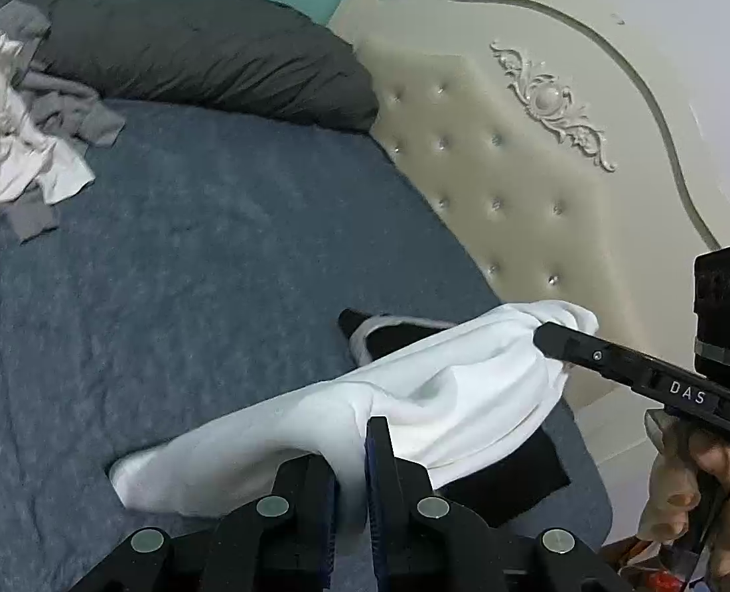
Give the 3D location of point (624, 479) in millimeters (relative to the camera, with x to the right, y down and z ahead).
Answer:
(505, 342, 620)

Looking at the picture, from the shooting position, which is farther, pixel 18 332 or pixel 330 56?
pixel 330 56

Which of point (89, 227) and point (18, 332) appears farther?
point (89, 227)

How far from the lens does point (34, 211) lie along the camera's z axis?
0.386 meters

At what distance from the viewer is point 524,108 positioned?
2.275 feet

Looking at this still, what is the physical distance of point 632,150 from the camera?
568 millimetres

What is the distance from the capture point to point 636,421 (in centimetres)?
61.3

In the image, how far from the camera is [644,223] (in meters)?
0.575

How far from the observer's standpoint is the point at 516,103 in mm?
701

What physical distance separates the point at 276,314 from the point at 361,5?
925 mm

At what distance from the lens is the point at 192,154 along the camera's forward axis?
24.57 inches

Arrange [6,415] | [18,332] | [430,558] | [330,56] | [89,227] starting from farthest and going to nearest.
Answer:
1. [330,56]
2. [89,227]
3. [18,332]
4. [6,415]
5. [430,558]

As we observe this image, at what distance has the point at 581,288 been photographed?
666 mm

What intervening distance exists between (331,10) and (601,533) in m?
1.413

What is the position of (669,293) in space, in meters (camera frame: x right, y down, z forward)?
(0.515, -0.014, 0.556)

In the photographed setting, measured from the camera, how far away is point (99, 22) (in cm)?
48.6

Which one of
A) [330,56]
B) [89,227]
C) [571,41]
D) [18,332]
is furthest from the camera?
[330,56]

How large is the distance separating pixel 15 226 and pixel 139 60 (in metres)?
0.376

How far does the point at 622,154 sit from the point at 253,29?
73.0 cm

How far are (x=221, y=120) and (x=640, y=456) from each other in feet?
3.353

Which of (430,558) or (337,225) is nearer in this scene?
(430,558)

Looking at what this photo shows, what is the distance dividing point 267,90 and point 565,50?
1.916ft

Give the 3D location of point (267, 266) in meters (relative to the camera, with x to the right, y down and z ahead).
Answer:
(-0.137, -0.042, 0.568)
